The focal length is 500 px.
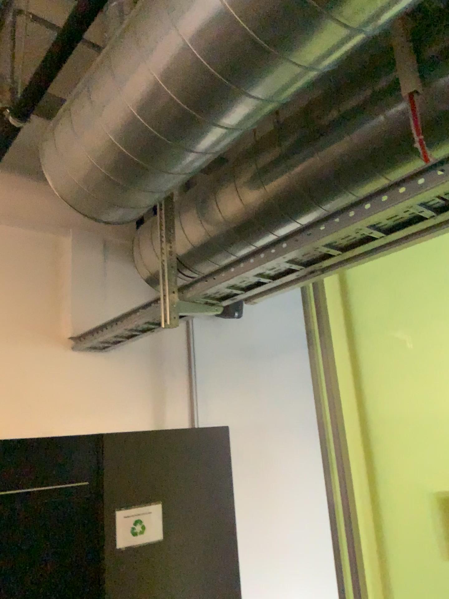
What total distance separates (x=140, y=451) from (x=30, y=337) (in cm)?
88

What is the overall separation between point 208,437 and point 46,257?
130 centimetres

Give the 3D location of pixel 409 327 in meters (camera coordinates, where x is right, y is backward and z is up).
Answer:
(0.72, -1.94, -0.13)

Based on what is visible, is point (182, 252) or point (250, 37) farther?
point (182, 252)

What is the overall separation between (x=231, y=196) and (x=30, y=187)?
1.43m

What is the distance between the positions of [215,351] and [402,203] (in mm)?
2193

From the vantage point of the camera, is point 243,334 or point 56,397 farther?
point 243,334

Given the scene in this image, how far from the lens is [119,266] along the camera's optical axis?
2.92 metres

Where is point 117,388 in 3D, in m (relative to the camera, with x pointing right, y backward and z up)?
(-0.59, -2.78, -0.53)

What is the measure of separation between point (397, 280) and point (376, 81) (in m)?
0.85

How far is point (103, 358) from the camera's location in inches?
109

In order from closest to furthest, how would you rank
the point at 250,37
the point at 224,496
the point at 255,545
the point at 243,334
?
the point at 250,37, the point at 224,496, the point at 255,545, the point at 243,334

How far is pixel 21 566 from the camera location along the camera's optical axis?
1721mm

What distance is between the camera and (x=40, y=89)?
1.54m

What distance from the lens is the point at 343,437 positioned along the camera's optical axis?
2.08 meters

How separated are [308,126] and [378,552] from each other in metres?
1.60

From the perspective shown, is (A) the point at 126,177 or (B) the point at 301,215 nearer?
(A) the point at 126,177

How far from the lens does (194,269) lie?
84.6 inches

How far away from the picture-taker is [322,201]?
162 centimetres

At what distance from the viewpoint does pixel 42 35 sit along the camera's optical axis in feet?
6.84

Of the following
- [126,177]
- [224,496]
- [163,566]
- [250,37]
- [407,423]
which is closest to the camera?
[250,37]

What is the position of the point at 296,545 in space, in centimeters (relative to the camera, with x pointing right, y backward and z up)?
(48, -327, -165)

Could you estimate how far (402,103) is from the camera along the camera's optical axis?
1.33m
